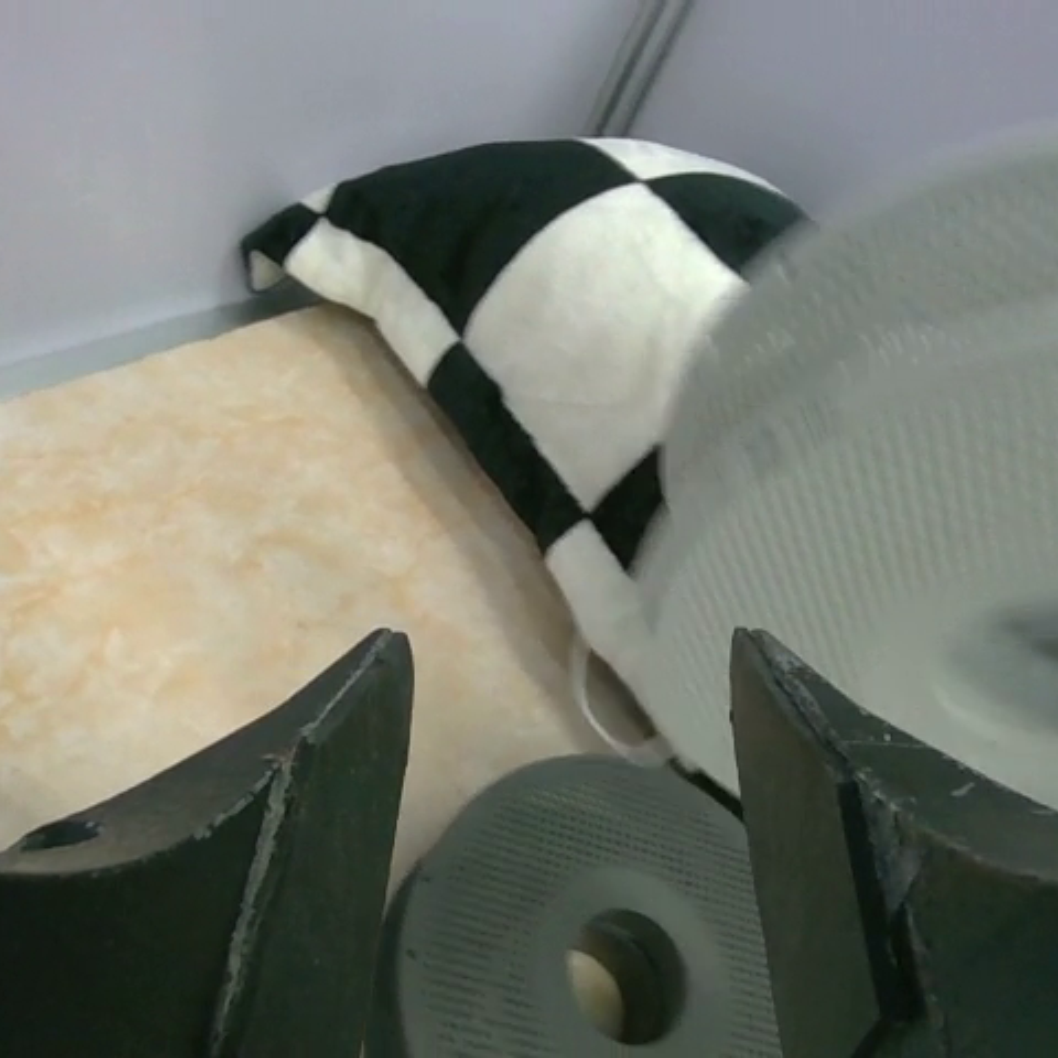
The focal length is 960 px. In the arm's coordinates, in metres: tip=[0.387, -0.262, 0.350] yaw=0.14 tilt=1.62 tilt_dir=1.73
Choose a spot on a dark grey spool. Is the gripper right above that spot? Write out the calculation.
Dark grey spool: at (591, 926)
Going straight down, the gripper lands: below the image
Error right in the image ≈ 0.120 m
Error up in the image ≈ 0.074 m
Image right, in the arm's axes = (cos(yaw), sin(yaw)) = (cos(0.14), sin(0.14)) = (0.990, 0.140)
Image up, in the arm's axes = (-sin(yaw), cos(yaw)) = (-0.140, 0.990)
Move = error right × image right + error up × image up = 0.120 × (0.990, 0.140) + 0.074 × (-0.140, 0.990) = (0.108, 0.090) m
New position = tip + move = (0.387, -0.262) + (0.108, 0.090) = (0.495, -0.172) m
Length of the move = √(0.108² + 0.090²) = 0.141 m
Lined up (within 0.02 m)? 0.141 ≥ 0.02, so no
